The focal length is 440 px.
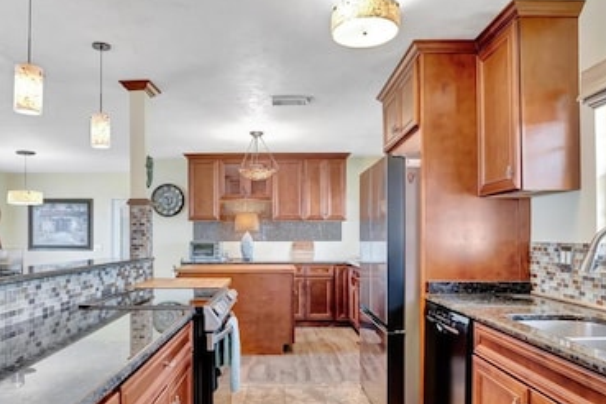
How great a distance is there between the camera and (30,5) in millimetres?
2188

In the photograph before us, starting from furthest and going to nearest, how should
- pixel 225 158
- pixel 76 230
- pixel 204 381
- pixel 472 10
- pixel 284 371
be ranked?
pixel 76 230, pixel 225 158, pixel 284 371, pixel 472 10, pixel 204 381

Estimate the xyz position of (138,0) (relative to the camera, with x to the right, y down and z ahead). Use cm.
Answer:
(-81, -97, 218)

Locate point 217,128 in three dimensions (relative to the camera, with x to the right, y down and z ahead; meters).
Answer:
(-0.93, -0.76, 4.72)

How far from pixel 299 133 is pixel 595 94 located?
3185 mm

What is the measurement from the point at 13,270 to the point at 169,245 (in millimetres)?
4780

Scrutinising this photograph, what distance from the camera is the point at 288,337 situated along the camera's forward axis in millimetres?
4457

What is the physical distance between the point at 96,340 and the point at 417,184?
2.01 m

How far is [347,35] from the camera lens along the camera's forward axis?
6.53 feet

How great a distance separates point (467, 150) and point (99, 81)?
2615mm

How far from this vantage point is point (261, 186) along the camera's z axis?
6115 millimetres

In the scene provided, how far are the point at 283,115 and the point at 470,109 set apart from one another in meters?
1.98

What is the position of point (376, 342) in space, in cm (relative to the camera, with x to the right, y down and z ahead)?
(49, 96, 295)

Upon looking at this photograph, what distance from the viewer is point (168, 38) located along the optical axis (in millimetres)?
2589

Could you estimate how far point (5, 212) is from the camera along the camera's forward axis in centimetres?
747

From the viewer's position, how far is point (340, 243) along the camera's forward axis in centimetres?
650

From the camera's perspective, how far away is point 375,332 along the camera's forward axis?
3.00 meters

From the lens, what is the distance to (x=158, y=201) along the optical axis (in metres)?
6.62

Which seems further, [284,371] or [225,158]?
[225,158]

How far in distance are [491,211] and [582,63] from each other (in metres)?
0.88

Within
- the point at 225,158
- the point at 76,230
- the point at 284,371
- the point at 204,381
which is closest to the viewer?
the point at 204,381

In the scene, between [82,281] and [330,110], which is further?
[330,110]
